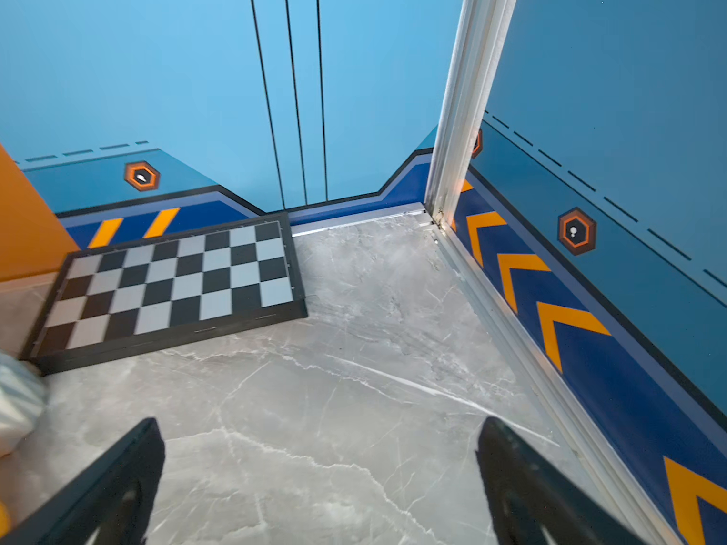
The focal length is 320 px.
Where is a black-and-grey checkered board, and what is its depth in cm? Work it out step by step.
Location: (175, 290)
Endpoints: (40, 317), (296, 263)
Apparent size = √((296 − 40)² + (317 − 263)²) = 262 px
True size ≈ 31.0 cm
Depth = focal length × true size ÷ apparent size = 320 × 31.0 ÷ 262 = 37.9 cm
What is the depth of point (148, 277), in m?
0.416
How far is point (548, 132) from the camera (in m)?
0.348
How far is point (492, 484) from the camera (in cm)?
8.9
